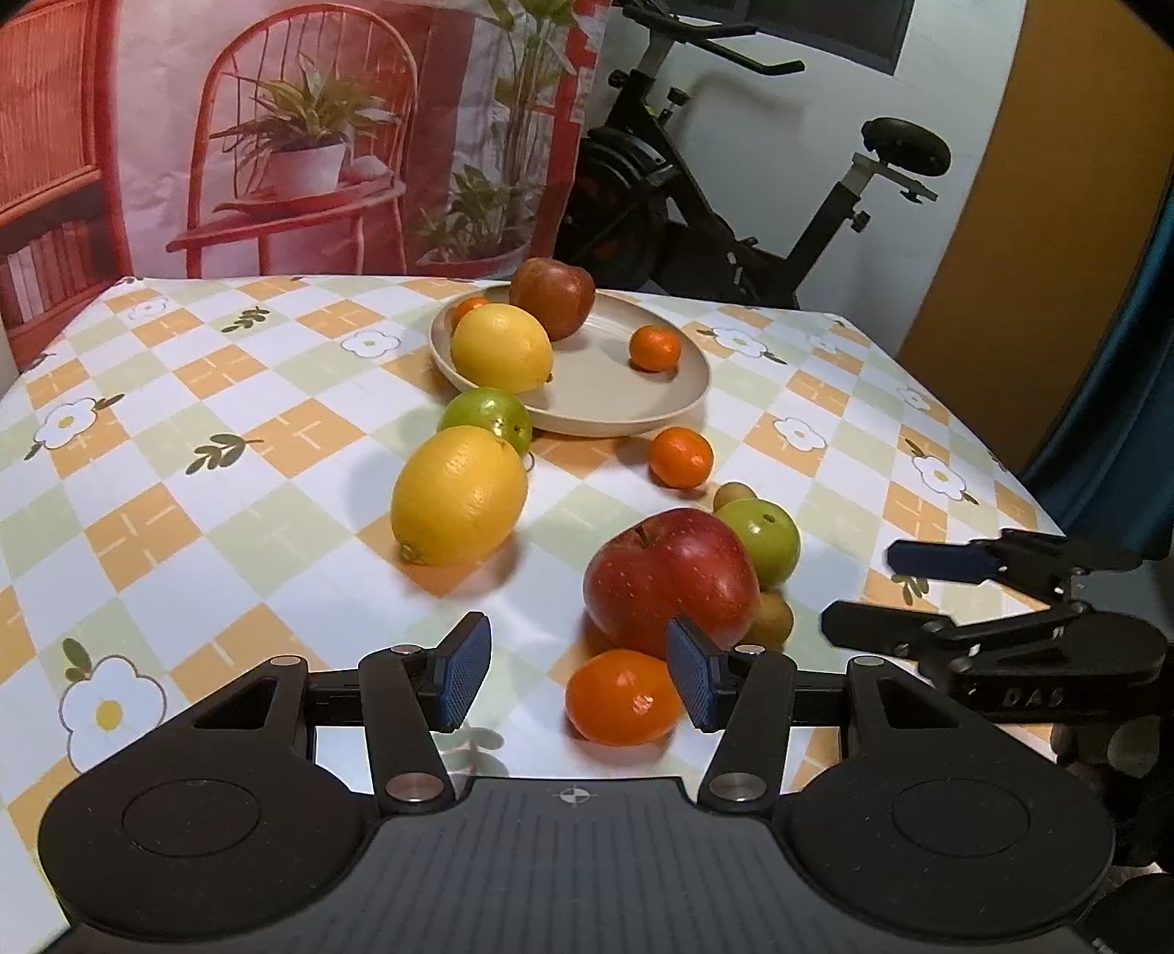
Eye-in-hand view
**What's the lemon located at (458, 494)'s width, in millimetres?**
51

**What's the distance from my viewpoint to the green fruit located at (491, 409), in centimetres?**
26.4

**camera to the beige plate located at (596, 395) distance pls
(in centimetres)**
35.9

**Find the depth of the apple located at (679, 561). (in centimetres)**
18.8

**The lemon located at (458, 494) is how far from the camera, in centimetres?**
21.0

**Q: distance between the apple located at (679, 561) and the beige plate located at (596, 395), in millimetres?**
194

